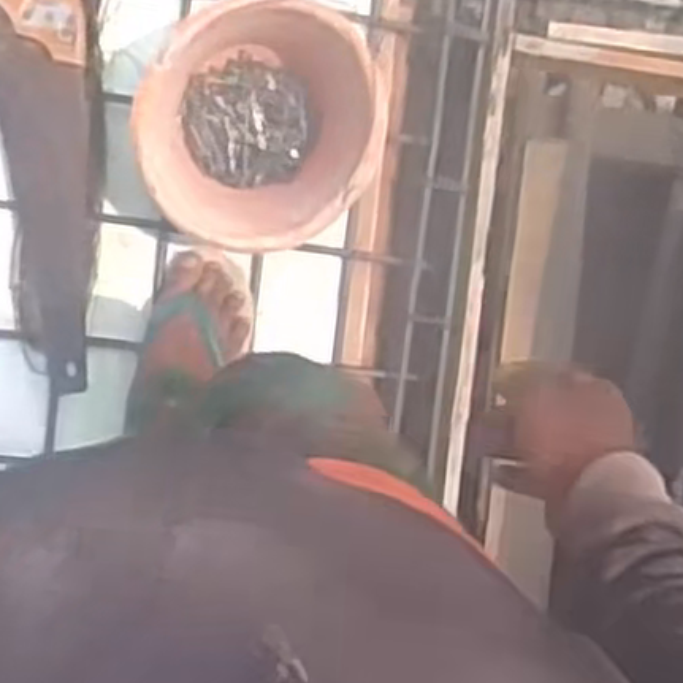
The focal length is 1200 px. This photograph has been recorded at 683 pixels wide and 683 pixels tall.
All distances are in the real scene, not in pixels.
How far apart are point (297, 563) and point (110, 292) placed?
1.08m

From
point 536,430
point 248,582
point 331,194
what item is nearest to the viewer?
point 248,582

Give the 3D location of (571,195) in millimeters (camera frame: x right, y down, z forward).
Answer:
(508, -322, 2685)

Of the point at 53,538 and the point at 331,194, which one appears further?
the point at 331,194

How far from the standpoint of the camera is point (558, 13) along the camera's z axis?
1492mm

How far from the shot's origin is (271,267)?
1.45 m

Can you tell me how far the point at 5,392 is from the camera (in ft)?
4.62

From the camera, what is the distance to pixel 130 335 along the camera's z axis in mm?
1396

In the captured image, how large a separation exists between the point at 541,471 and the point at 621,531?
3.93 inches

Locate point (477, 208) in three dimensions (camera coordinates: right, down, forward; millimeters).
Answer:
(158, -155, 1407)

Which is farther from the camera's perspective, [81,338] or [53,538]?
[81,338]

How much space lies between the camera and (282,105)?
139.3 cm

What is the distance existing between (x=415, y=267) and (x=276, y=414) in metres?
0.73

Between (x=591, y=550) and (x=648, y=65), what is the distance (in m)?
1.00

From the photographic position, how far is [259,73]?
139.4 centimetres

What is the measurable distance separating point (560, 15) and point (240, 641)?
4.333 ft

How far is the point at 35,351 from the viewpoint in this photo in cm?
138.3

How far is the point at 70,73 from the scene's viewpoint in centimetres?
133.7

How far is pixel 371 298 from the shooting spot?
1476 millimetres

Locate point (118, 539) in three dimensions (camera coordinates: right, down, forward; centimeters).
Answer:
(-6.5, 5.8, 34.6)

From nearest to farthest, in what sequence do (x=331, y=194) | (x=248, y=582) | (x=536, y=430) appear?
(x=248, y=582)
(x=536, y=430)
(x=331, y=194)

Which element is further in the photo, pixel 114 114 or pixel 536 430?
pixel 114 114

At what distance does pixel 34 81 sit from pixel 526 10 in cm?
60.0
